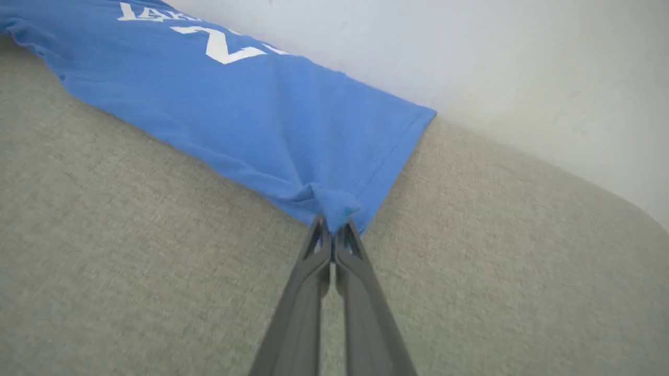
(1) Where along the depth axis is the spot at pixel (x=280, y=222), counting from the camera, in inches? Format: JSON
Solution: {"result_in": 6.2}
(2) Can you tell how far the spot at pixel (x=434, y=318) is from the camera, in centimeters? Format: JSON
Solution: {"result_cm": 14.5}
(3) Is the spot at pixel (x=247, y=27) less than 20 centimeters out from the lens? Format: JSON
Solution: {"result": false}
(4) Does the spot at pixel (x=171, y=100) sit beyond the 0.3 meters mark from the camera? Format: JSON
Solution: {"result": false}
